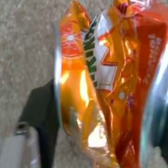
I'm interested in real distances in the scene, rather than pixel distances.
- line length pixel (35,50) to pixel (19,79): 21 millimetres
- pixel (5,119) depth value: 151 millimetres
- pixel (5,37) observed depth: 160 millimetres
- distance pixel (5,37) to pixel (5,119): 50 millimetres
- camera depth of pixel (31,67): 153 millimetres
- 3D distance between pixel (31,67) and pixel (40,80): 11 millimetres
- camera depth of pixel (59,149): 141 millimetres
